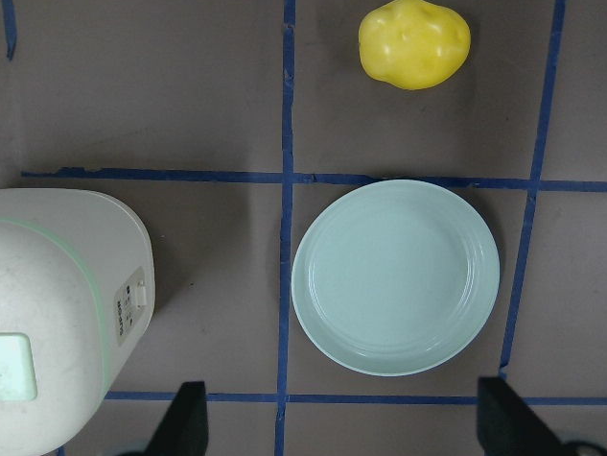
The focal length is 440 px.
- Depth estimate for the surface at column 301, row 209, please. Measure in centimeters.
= 43.1
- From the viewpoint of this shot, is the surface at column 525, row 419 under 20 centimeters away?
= yes
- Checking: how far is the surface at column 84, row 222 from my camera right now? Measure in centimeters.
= 32.7
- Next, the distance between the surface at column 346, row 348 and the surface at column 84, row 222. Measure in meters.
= 0.271
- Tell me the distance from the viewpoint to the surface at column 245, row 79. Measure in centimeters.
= 40.0
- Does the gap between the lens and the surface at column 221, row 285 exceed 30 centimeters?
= yes
